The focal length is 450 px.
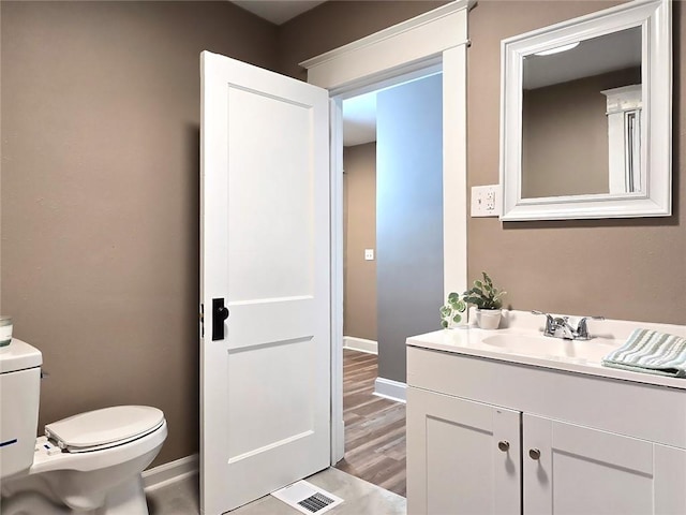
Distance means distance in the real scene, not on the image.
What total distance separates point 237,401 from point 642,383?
61.8 inches

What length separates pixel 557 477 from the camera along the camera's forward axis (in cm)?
126

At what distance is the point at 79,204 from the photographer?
1.91 meters

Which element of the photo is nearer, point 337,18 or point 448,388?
point 448,388

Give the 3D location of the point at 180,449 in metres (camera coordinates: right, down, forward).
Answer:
(-0.81, 0.95, 2.26)

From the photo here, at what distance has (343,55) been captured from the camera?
2346 mm

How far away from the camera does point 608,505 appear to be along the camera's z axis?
1176mm

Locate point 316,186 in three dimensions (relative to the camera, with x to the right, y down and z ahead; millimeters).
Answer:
(-137, -371, 2357)

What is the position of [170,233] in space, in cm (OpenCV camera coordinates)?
(-84, -12, 221)

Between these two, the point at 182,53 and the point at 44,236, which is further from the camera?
the point at 182,53

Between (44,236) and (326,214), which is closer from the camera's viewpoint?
(44,236)

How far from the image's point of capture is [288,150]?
224cm

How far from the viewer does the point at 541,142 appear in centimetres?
173

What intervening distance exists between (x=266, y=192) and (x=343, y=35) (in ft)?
3.11

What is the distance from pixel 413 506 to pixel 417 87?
2.83 m

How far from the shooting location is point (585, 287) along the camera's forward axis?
5.31ft

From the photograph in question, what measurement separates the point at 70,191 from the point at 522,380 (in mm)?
1859

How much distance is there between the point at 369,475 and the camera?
7.63 feet

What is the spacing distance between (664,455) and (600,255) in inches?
27.4

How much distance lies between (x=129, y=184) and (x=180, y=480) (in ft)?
4.76

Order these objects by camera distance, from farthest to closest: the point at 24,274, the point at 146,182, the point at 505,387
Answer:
the point at 146,182 → the point at 24,274 → the point at 505,387

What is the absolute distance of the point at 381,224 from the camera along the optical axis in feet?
12.0

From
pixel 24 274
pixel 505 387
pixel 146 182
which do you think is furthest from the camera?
pixel 146 182
